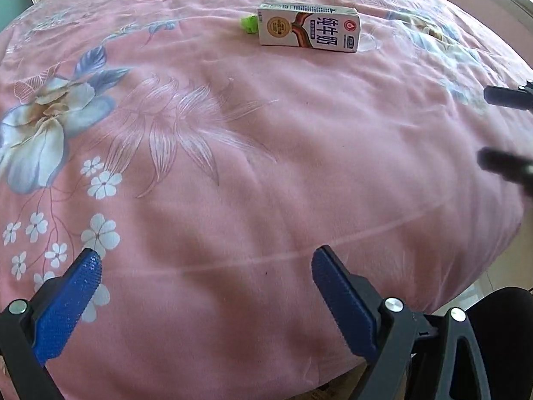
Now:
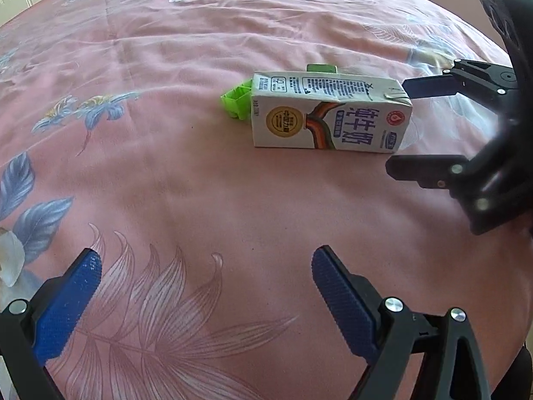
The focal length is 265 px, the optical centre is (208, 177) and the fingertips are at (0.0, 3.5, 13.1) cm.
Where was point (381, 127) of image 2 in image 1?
[341, 33]
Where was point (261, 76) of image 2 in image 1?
[265, 4]
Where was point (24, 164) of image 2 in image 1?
[100, 52]
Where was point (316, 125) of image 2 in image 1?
[298, 30]
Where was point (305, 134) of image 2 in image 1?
[292, 36]
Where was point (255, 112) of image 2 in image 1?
[260, 20]
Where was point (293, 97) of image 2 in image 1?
[281, 10]
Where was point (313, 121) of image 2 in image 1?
[296, 27]
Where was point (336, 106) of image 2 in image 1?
[308, 15]
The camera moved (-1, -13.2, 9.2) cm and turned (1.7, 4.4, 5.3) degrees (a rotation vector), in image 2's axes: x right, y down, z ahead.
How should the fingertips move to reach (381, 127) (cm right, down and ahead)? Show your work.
Match in image 1: (341, 33)
Lens distortion: too large to triangulate
Depth by eye ≈ 16.1 cm
Right of the camera ≈ 12.6 cm
Down from the camera ≈ -3.6 cm
From the fingertips = (right, down, depth) − fingertips = (12.6, -3.6, 16.1) − (0.0, 3.5, 13.1) = (12.6, -7.1, 3.0) cm
If I closed now, would that point be between the fingertips? no
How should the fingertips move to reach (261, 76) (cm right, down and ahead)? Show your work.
Match in image 1: (265, 4)
Lens distortion: too large to triangulate
Depth by eye ≈ 18.6 cm
Right of the camera ≈ 4.0 cm
Down from the camera ≈ -7.6 cm
From the fingertips = (right, down, depth) − fingertips = (4.0, -7.6, 18.6) − (0.0, 3.5, 13.1) = (4.0, -11.1, 5.5) cm
If I closed now, would that point be between the fingertips? no
